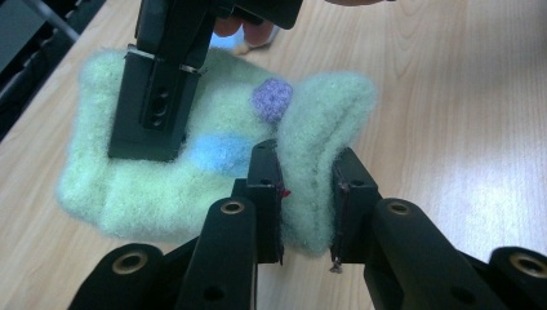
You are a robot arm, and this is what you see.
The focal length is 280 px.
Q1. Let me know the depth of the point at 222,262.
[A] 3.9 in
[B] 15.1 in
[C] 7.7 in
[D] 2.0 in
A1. [D]

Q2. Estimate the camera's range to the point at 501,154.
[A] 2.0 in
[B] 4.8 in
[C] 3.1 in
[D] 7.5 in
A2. [D]

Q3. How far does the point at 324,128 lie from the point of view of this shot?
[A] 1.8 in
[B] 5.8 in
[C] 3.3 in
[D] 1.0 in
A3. [C]

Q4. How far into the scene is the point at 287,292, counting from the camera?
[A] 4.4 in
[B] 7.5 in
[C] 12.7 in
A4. [B]

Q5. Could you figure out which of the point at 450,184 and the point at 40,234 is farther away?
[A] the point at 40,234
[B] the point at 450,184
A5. [A]

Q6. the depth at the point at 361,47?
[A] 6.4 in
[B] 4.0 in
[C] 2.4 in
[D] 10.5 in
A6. [D]

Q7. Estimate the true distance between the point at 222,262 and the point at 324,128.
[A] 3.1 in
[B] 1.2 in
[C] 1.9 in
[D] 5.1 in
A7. [C]

